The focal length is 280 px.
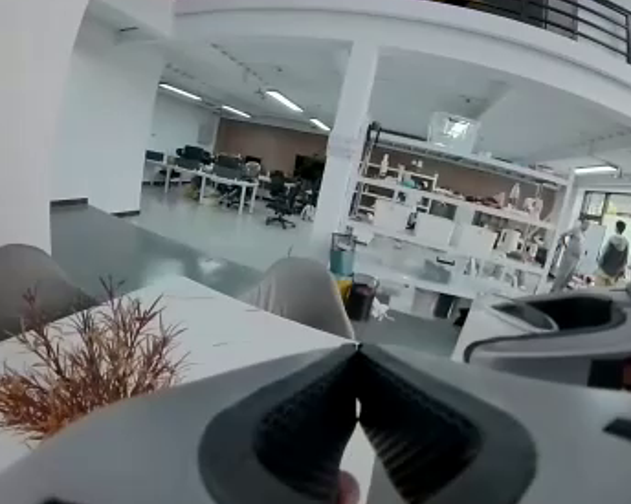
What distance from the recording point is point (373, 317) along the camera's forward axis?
8.033ft

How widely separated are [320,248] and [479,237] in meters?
1.435

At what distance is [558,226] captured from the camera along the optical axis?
186.6 centimetres

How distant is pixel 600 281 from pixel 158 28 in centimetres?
773.6

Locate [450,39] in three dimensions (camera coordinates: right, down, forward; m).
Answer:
(1.104, -1.772, 1.721)

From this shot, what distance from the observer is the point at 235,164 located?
5.470m

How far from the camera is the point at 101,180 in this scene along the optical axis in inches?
137.21

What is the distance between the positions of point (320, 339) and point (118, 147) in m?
4.445

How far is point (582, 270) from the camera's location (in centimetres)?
409.4

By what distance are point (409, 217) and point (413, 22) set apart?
1.745 meters

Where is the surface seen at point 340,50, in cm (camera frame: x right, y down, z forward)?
(19.9, -197.0, 226.4)

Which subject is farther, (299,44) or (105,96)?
(105,96)

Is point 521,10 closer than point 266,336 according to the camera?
No

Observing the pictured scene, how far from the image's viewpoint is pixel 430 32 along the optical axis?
1.747 m

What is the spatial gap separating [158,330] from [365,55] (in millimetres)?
2435

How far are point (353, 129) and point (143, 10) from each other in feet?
8.727

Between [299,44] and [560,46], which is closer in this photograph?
[560,46]

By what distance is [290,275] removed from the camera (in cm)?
112.6

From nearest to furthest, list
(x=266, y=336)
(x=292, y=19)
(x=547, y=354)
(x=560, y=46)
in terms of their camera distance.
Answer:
(x=547, y=354) < (x=266, y=336) < (x=560, y=46) < (x=292, y=19)

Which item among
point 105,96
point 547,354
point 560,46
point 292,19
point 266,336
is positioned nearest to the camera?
point 547,354

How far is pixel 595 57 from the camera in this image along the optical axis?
1.299 metres

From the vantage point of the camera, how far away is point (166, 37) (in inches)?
99.24

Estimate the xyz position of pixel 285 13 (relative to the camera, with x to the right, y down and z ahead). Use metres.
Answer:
(-0.362, -2.254, 2.074)
